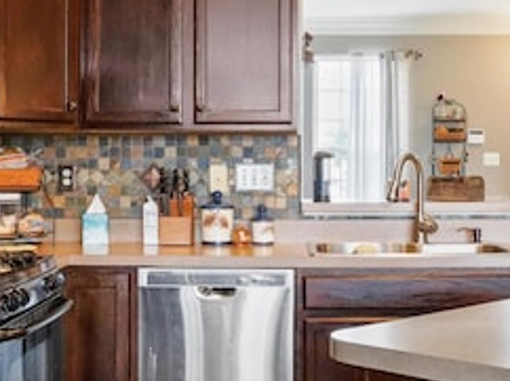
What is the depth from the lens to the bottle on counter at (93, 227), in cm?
368.2
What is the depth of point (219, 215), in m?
3.725
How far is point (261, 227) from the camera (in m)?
3.754
